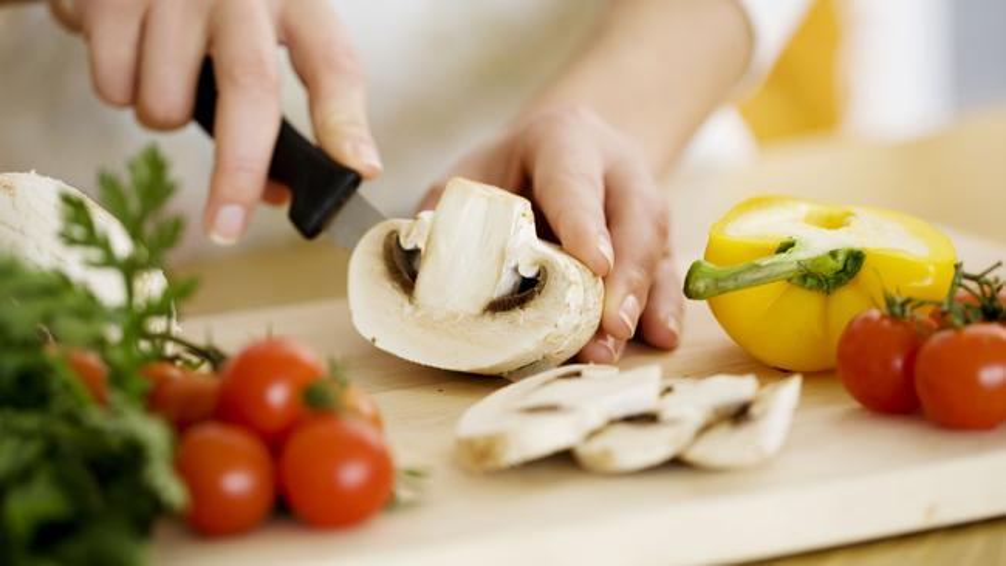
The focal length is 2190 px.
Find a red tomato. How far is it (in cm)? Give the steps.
Pixel: (225, 478)
Edges: (209, 421), (240, 531)
Span in the image = √((240 − 209)² + (531 − 421)²) = 114 px
Actual span ≈ 2.8 cm
Depth = focal length × actual span ÷ span in the image = 2190 × 2.8 ÷ 114 = 53.8 cm
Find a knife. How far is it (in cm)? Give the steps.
Pixel: (304, 177)
Edges: (198, 81), (364, 232)
Span in the image = √((364 − 198)² + (232 − 81)²) = 224 px
Actual span ≈ 7.2 cm
Depth = focal length × actual span ÷ span in the image = 2190 × 7.2 ÷ 224 = 70.4 cm
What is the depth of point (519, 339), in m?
0.644
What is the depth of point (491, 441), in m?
0.559
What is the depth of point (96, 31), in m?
0.735
